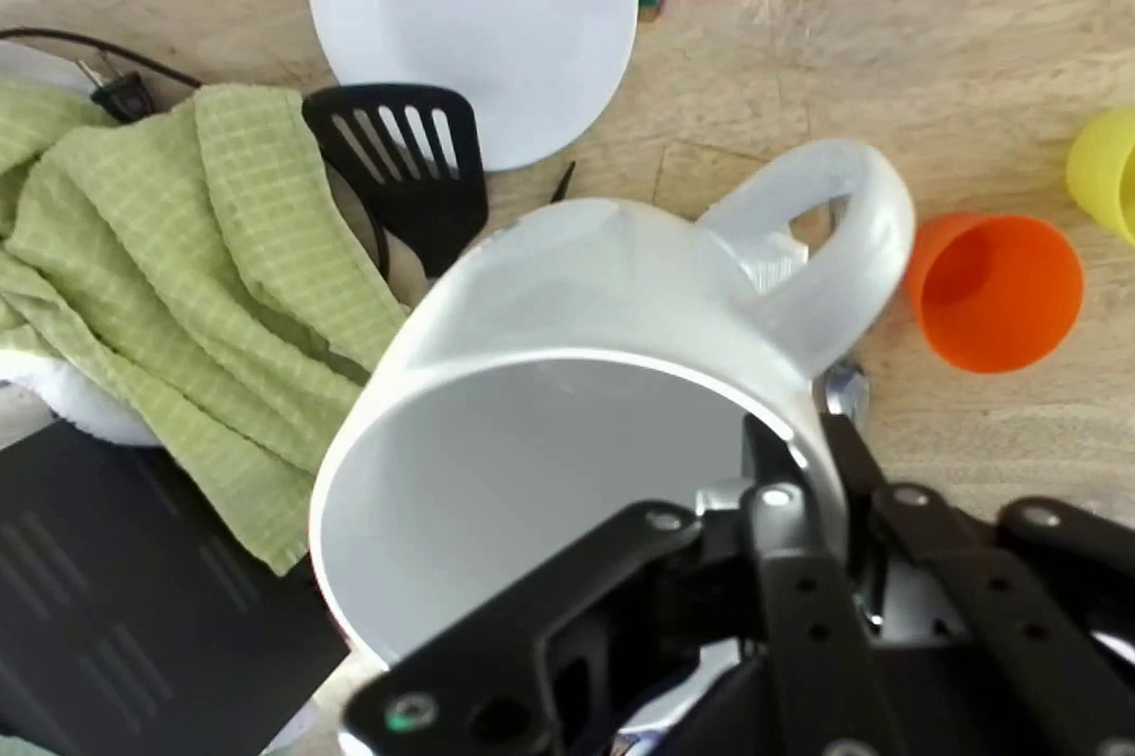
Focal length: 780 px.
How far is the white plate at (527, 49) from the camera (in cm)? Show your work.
True size: about 15.2 cm
Edges: (339, 81), (618, 81)
Size in pixels = 618 - 339 = 279 px
Distance from the camera = focal length * true size / size in pixels = 780 * 15.2 / 279 = 42.5 cm
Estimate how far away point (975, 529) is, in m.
0.126
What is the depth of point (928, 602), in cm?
10.3
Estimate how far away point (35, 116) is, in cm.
41.6
